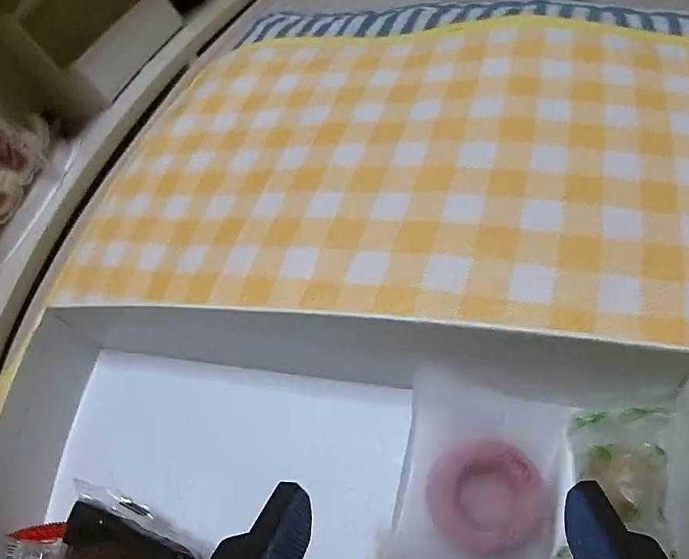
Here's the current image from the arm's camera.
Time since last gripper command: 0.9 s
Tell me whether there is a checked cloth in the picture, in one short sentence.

Yes, there is a checked cloth in the picture.

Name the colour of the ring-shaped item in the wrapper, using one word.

Pink

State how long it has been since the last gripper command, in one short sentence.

It has been 0.9 s since the last gripper command.

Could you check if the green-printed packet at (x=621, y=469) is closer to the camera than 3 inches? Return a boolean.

false

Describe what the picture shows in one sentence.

A gripper reaches over a shallow white box holding a pink ring in a clear wrapper and other small packets, with a yellow and white checked cloth behind it.

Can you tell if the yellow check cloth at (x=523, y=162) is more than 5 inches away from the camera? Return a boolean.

true

